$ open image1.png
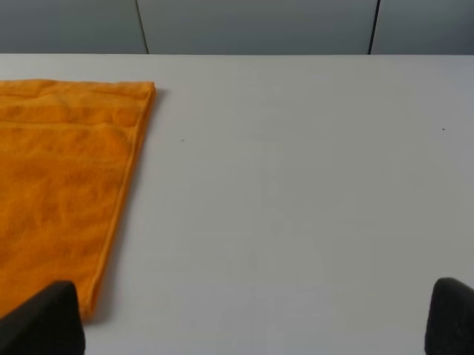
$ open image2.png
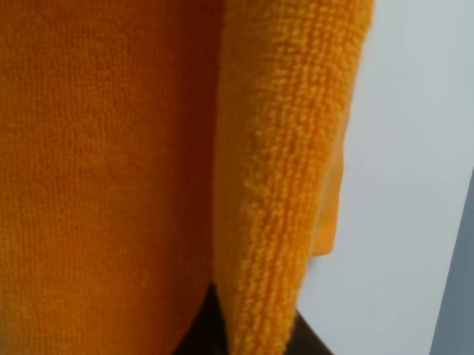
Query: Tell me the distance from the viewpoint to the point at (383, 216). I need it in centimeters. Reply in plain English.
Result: From the lens, the point at (383, 216) is about 28.9 cm away.
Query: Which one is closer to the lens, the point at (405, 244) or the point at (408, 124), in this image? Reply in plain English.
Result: Between the point at (408, 124) and the point at (405, 244), the nearer to the camera turns out to be the point at (408, 124).
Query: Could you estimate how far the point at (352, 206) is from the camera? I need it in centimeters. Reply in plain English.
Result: Relative to the camera, the point at (352, 206) sits at a depth of 26.9 cm.
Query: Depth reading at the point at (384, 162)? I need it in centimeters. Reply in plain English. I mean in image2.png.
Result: The estimated depth of the point at (384, 162) from the camera is 27.0 cm.
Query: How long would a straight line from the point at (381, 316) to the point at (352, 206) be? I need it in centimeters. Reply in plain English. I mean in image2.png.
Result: The distance separating the point at (381, 316) and the point at (352, 206) is roughly 10.9 cm.
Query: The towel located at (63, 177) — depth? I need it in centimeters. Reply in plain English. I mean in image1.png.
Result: Looking through the camera, the towel located at (63, 177) is about 49.5 cm away.
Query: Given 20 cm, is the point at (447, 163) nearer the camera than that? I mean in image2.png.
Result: nope
